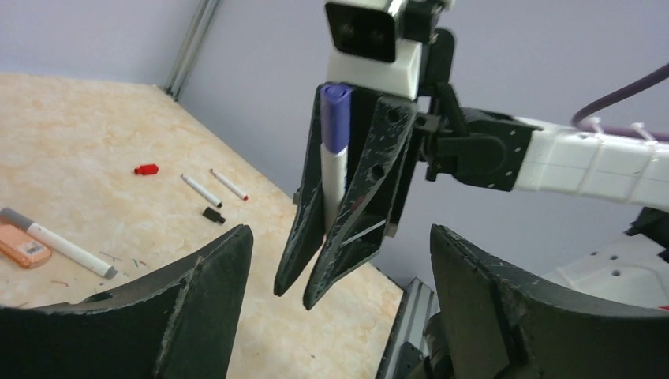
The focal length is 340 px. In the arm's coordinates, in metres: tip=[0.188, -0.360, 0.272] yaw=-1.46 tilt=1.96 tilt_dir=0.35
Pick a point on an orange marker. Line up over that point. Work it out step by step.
Orange marker: pixel (20, 245)
Going straight down, the gripper lands: below the picture
Offset right in the picture ~ -0.206 m
Offset up in the picture ~ 0.137 m
Picture right, in the arm's axes = (cos(yaw), sin(yaw)) = (cos(-1.46), sin(-1.46)) = (0.111, -0.994)
Picture up, in the arm's axes = (-sin(yaw), cos(yaw)) = (0.994, 0.111)
Move = offset right * picture right + offset up * picture up = -0.206 * (0.111, -0.994) + 0.137 * (0.994, 0.111) = (0.113, 0.220) m
Goal = tip + move = (0.188, -0.360) + (0.113, 0.220) = (0.301, -0.140) m
Distance to move = sqrt(0.113**2 + 0.220**2) = 0.247 m
Lined up already (within 0.02 m)? 0.247 >= 0.02, so no
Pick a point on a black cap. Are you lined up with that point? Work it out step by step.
Black cap: pixel (212, 215)
Going straight down, the gripper lands: below the picture
Offset right in the picture ~ -0.080 m
Offset up in the picture ~ 0.326 m
Picture right, in the arm's axes = (cos(yaw), sin(yaw)) = (cos(-1.46), sin(-1.46)) = (0.111, -0.994)
Picture up, in the arm's axes = (-sin(yaw), cos(yaw)) = (0.994, 0.111)
Move = offset right * picture right + offset up * picture up = -0.080 * (0.111, -0.994) + 0.326 * (0.994, 0.111) = (0.315, 0.116) m
Goal = tip + move = (0.188, -0.360) + (0.315, 0.116) = (0.503, -0.244) m
Distance to move = sqrt(0.315**2 + 0.116**2) = 0.336 m
Lined up (within 0.02 m)? 0.336 >= 0.02, so no
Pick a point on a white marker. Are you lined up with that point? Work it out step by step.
White marker: pixel (59, 241)
Going straight down, the gripper lands: below the picture
Offset right in the picture ~ -0.188 m
Offset up in the picture ~ 0.162 m
Picture right, in the arm's axes = (cos(yaw), sin(yaw)) = (cos(-1.46), sin(-1.46)) = (0.111, -0.994)
Picture up, in the arm's axes = (-sin(yaw), cos(yaw)) = (0.994, 0.111)
Move = offset right * picture right + offset up * picture up = -0.188 * (0.111, -0.994) + 0.162 * (0.994, 0.111) = (0.140, 0.205) m
Goal = tip + move = (0.188, -0.360) + (0.140, 0.205) = (0.328, -0.155) m
Distance to move = sqrt(0.140**2 + 0.205**2) = 0.248 m
Lined up (within 0.02 m)? 0.248 >= 0.02, so no
